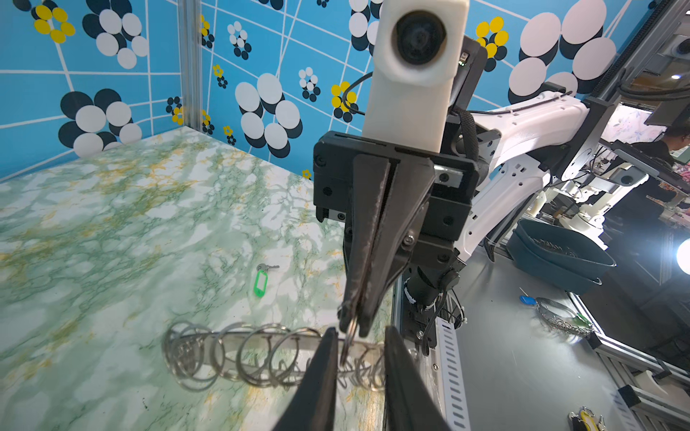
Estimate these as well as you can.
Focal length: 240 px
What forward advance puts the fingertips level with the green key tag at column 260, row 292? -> 24.0 cm
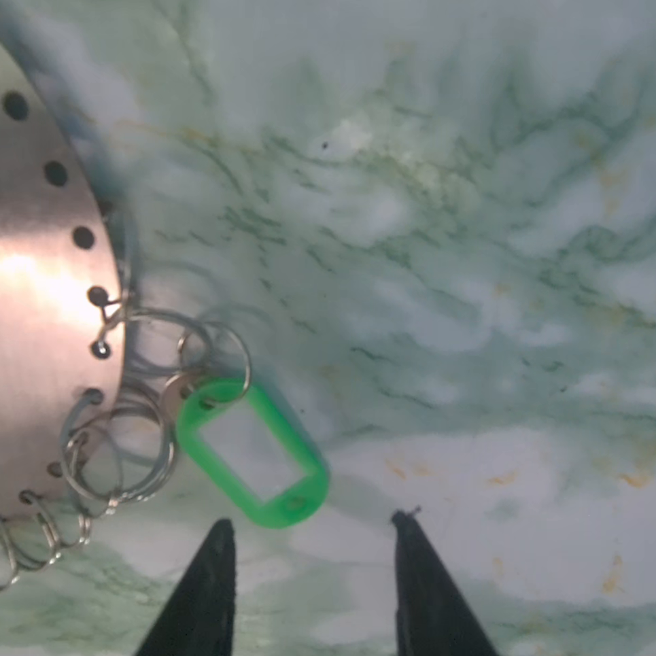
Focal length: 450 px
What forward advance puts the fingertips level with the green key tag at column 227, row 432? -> 2.5 cm
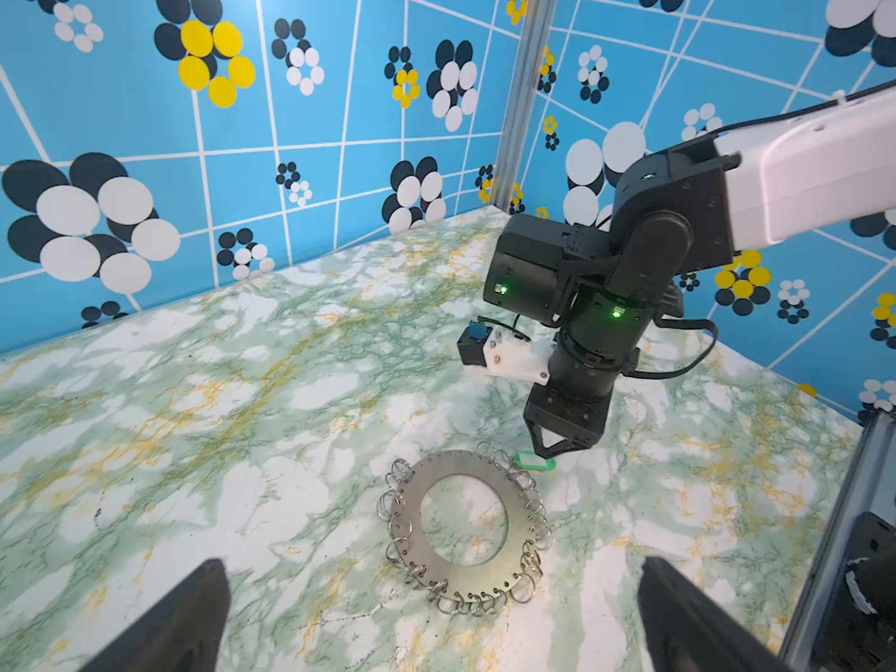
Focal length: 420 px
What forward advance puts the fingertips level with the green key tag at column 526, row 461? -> 29.3 cm
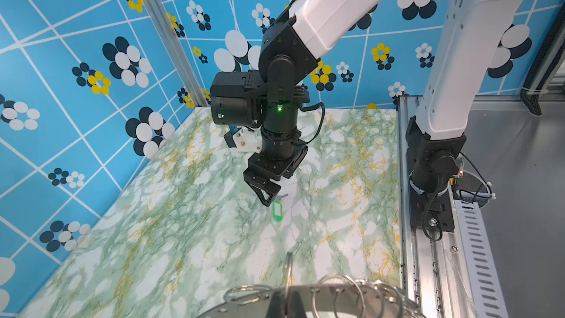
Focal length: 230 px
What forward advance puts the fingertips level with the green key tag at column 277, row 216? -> 35.0 cm
